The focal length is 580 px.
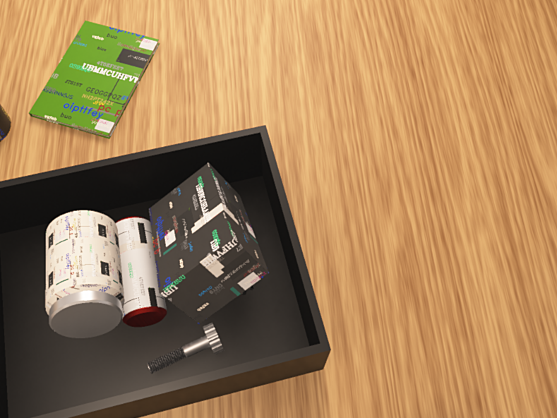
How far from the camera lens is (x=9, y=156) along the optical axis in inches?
34.21

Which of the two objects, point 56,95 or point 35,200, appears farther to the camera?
point 56,95

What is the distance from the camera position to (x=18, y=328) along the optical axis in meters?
0.754

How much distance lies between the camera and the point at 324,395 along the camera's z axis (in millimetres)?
721

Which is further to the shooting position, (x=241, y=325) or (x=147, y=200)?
(x=147, y=200)

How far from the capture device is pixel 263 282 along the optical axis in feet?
2.563

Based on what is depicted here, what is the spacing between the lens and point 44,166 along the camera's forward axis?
0.861 meters

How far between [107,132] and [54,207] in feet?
0.503

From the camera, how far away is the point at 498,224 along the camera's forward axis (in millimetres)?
822

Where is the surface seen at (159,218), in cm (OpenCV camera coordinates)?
(-14.7, 1.2, 71.1)

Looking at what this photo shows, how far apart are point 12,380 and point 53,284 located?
0.635 feet

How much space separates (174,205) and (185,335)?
0.173 meters

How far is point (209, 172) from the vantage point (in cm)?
71.3

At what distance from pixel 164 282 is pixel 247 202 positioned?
0.248m

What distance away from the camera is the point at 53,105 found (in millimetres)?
897

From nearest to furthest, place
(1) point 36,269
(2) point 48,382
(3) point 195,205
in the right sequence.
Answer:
(3) point 195,205
(2) point 48,382
(1) point 36,269

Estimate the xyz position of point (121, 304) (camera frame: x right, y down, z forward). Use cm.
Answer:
(-17.5, 10.6, 64.0)
